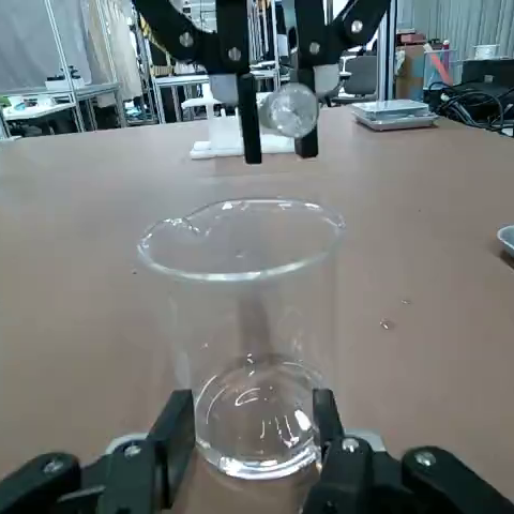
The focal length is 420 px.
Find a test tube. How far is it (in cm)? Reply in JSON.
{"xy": [289, 109], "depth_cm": 24.0}
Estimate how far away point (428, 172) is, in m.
0.563
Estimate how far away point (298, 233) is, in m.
0.181
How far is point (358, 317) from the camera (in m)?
0.270
